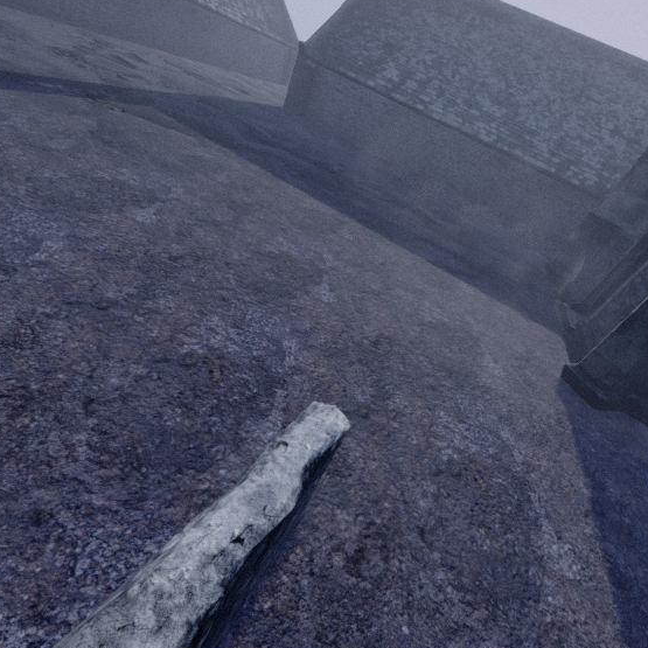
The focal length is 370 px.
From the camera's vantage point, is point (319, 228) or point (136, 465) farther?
point (319, 228)

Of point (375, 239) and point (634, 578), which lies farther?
point (375, 239)

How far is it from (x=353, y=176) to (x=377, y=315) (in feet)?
33.1

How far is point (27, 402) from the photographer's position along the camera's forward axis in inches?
123

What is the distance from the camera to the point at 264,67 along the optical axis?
31.4m

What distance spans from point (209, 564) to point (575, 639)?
3.91 metres

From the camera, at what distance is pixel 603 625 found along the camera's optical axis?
346 cm

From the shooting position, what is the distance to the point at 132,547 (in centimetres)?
258

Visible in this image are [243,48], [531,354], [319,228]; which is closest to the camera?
[531,354]

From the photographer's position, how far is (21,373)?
3317mm

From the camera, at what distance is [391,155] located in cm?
2150

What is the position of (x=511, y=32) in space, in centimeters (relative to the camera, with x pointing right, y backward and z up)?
(1044, -2149, 1617)

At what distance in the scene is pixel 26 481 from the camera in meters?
2.66

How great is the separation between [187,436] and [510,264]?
43.0 ft

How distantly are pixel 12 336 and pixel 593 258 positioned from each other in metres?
14.5

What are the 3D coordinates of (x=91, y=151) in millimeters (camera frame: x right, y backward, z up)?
(-4686, -7655, 3468)

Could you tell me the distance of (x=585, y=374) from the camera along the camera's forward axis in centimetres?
697

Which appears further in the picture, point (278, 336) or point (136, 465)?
point (278, 336)

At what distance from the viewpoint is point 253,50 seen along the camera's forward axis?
29.4 metres

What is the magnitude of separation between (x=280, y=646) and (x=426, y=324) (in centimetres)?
564

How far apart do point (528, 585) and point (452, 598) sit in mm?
945

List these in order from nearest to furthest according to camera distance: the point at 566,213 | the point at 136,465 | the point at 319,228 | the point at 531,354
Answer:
the point at 136,465 < the point at 531,354 < the point at 319,228 < the point at 566,213

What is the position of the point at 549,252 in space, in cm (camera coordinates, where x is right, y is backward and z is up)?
(1055, -1770, 330)
